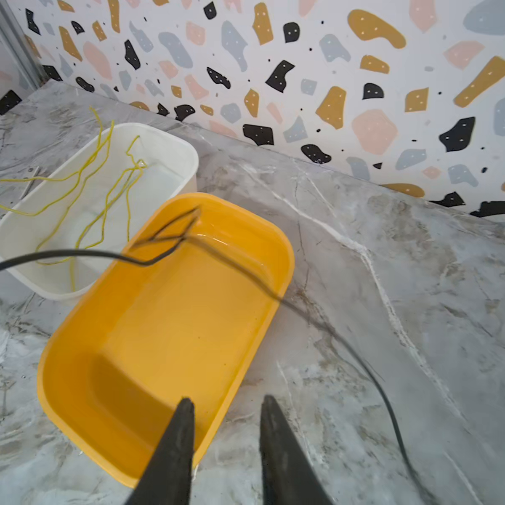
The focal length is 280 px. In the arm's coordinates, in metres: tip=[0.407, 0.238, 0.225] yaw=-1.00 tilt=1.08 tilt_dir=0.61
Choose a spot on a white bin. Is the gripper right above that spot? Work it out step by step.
White bin: at (167, 153)
Going straight down, the gripper lands at: (239, 443)
Offset right in the image ≈ -0.091 m
Offset up in the image ≈ 0.330 m
Image right, in the arm's axes = (cos(yaw), sin(yaw)) = (cos(-1.00), sin(-1.00)) = (0.540, -0.841)
Image up, in the arm's axes = (-sin(yaw), cos(yaw)) = (0.841, 0.540)
Move = offset right · image right + offset up · image up = -0.091 · (0.540, -0.841) + 0.330 · (0.841, 0.540) = (0.228, 0.255) m
Goal = tip + move = (0.407, 0.238) + (0.228, 0.255) = (0.635, 0.493) m
Distance to move = √(0.228² + 0.255²) = 0.342 m
Lined up (within 0.02 m)? 0.342 ≥ 0.02, so no
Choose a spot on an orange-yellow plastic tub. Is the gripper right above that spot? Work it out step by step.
Orange-yellow plastic tub: at (159, 337)
Going straight down, the gripper lands at: (239, 443)
Offset right in the image ≈ -0.085 m
Offset up in the image ≈ 0.091 m
Image right, in the arm's axes = (cos(yaw), sin(yaw)) = (cos(-1.00), sin(-1.00)) = (0.540, -0.841)
Image up, in the arm's axes = (-sin(yaw), cos(yaw)) = (0.841, 0.540)
Move = offset right · image right + offset up · image up = -0.085 · (0.540, -0.841) + 0.091 · (0.841, 0.540) = (0.031, 0.121) m
Goal = tip + move = (0.407, 0.238) + (0.031, 0.121) = (0.438, 0.359) m
Distance to move = √(0.031² + 0.121²) = 0.125 m
Lined up (within 0.02 m)? 0.125 ≥ 0.02, so no
